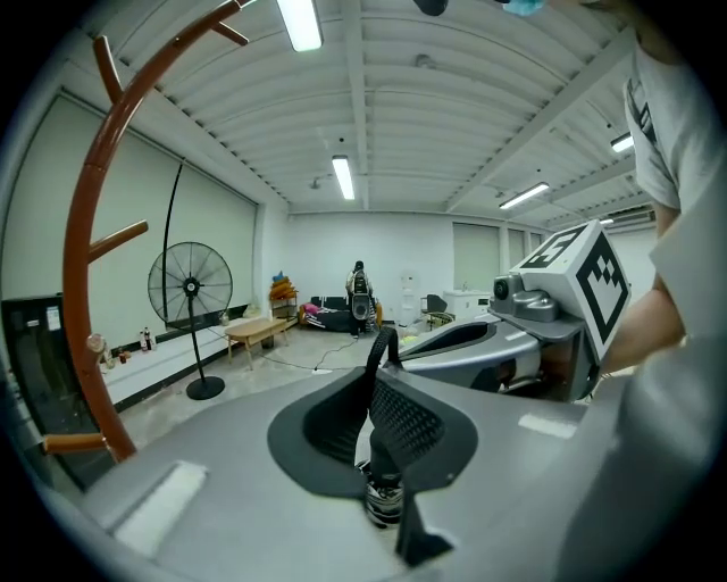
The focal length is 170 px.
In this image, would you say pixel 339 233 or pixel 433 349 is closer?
pixel 433 349

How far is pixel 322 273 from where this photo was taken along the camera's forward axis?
3.777 m

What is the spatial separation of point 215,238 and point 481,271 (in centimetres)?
531.4

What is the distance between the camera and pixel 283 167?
86.43 inches

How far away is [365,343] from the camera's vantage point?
2.688 m

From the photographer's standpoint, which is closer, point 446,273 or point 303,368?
point 303,368

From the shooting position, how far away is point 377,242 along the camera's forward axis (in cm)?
371.7

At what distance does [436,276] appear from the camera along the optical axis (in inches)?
146.21

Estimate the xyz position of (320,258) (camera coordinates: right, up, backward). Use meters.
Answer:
(-1.019, 0.685, -3.762)

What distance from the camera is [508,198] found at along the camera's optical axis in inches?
110.40

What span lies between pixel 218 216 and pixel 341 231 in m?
2.415

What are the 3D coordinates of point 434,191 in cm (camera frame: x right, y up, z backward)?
(135.9, 193.9, -300.7)

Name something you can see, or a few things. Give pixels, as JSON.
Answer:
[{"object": "ribbed white ceiling", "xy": [399, 125]}]

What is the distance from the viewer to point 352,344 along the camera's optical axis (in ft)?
8.650

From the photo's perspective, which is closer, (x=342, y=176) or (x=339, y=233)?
(x=342, y=176)

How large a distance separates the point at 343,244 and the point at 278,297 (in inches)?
69.90

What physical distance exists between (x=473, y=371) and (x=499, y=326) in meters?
0.050

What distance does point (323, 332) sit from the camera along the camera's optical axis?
3.187m
